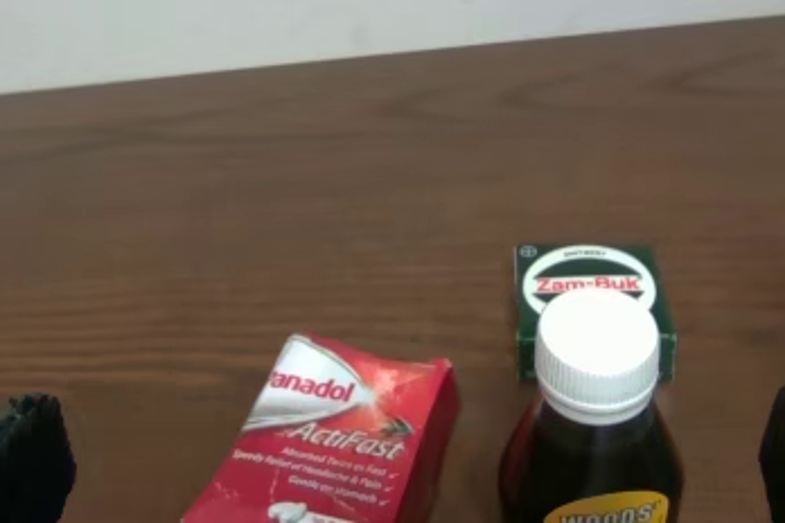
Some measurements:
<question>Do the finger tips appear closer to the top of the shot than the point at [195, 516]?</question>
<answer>Yes.</answer>
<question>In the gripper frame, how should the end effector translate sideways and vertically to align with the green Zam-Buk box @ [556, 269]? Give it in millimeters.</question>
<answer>In the tool frame, pointing the fingers straight at the green Zam-Buk box @ [556, 269] calls for a shift of 71 millimeters right and 112 millimeters down.</answer>
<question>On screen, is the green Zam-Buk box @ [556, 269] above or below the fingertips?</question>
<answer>In the image, the green Zam-Buk box @ [556, 269] is above the fingertips.</answer>
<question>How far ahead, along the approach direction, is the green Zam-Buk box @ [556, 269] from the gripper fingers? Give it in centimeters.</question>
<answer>Projected onto the approach axis, the distance from the fingertips to the green Zam-Buk box @ [556, 269] comes to 20.4 centimeters.</answer>
